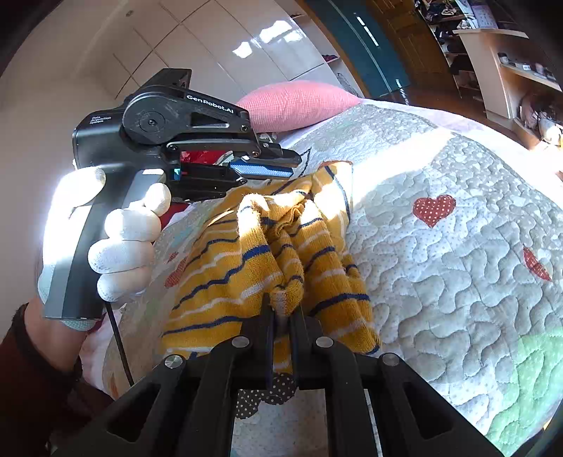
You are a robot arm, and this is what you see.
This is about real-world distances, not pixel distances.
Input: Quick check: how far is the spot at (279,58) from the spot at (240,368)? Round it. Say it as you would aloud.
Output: two hundred twenty-nine centimetres
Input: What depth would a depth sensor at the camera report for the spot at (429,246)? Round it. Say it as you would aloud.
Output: fourteen centimetres
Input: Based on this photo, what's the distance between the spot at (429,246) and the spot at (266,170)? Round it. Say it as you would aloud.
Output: fifteen centimetres
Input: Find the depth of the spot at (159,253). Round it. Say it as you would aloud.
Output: sixty-six centimetres
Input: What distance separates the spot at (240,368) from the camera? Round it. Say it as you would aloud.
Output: seven centimetres
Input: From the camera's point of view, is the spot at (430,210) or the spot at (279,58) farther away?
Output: the spot at (279,58)
